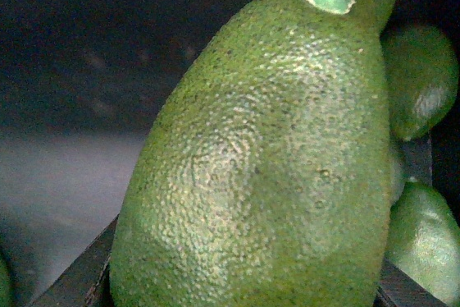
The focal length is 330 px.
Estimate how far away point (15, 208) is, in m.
0.275
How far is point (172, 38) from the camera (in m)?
0.275
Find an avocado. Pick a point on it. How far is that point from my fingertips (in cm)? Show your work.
Where the fingertips would meet: pixel (223, 218), depth ~ 10.0 cm
Avocado: pixel (263, 183), depth ~ 5.6 cm
Forward = object depth - fingertip depth = 5.6 - 10.0 = -4.4 cm
Right of the fingertips ~ 0.3 cm
Down from the fingertips ~ -1.6 cm
Distance = sqrt(forward**2 + right**2 + down**2) = sqrt((-4.4)**2 + 0.3**2 + (-1.6)**2) = 4.7 cm
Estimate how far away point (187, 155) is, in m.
0.059
